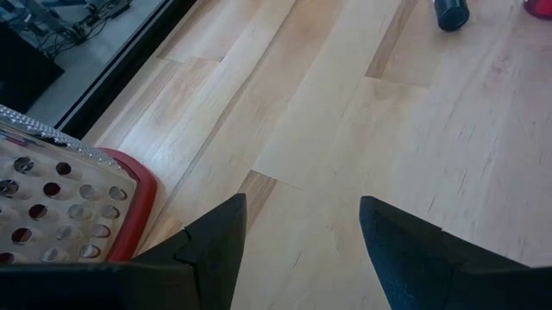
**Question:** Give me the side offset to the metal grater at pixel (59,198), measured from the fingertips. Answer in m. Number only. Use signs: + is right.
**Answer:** -0.131

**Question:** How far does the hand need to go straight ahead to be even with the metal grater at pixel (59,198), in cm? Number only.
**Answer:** 3.9

